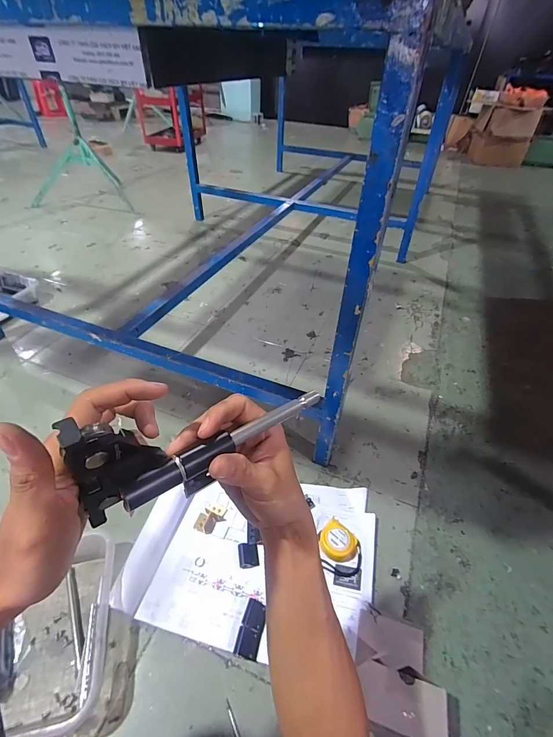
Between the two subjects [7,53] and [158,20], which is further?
[7,53]

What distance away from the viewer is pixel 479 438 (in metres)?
0.907

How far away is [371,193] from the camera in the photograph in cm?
43.8

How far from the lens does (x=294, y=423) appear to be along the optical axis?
93.3cm

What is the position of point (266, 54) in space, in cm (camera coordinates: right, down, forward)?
(-2.0, -66.1, 73.6)

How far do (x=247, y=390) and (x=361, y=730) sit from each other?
565mm

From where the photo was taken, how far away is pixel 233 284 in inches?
56.03

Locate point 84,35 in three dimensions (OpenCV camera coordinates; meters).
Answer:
(-0.265, -0.461, 0.483)

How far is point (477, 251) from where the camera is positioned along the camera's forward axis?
1.619m

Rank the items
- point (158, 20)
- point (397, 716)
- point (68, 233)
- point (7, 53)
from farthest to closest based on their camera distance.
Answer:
point (68, 233), point (7, 53), point (397, 716), point (158, 20)

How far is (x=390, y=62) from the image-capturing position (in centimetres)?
35.6

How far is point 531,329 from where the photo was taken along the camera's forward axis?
126.5 cm

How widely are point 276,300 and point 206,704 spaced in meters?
1.129

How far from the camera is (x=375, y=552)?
0.685 m

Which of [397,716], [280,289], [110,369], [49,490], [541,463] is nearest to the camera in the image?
[49,490]

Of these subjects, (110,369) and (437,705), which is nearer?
(437,705)

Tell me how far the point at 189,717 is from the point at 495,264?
6.258 feet

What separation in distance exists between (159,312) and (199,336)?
0.760 ft

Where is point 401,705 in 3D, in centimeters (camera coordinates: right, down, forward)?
(16.5, 44.6, 46.2)

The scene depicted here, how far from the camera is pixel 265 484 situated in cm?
26.9

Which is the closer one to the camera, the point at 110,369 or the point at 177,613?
the point at 177,613

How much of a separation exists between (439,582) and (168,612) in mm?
498

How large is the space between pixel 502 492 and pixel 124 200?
7.048 ft
